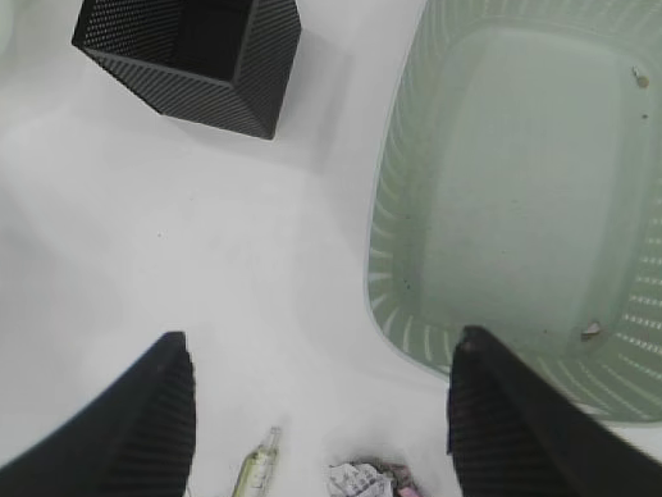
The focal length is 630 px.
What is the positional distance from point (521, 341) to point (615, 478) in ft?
0.919

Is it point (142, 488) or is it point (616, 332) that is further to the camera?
point (616, 332)

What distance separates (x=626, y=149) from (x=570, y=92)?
0.142 feet

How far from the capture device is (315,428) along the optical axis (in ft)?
1.144

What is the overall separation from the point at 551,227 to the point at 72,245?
10.67 inches

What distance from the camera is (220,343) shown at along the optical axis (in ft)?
1.166

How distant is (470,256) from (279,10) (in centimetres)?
16.4

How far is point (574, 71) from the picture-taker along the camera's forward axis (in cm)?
35.1

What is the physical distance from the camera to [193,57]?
365 mm

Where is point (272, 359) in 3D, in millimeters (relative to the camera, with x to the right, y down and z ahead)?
(-33, 61, 353)

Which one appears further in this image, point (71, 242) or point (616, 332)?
point (71, 242)

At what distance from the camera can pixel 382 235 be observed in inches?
11.74

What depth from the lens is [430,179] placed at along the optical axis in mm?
350

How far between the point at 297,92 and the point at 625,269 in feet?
0.669

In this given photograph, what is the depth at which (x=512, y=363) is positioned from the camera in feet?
0.335

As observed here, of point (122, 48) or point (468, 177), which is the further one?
point (468, 177)

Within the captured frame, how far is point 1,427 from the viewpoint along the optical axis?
1.182ft

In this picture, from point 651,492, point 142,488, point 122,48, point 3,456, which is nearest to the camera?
point 651,492

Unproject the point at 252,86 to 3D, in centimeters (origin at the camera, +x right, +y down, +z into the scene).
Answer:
(-3.6, -7.5, 28.9)

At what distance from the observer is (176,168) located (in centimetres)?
36.4

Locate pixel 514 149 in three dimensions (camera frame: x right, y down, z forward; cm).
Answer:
(10.2, -5.5, 35.0)

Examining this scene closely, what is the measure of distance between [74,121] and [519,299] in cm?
27.5

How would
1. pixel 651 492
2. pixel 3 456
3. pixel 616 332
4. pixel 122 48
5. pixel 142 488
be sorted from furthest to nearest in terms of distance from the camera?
pixel 3 456 > pixel 616 332 > pixel 122 48 > pixel 142 488 > pixel 651 492
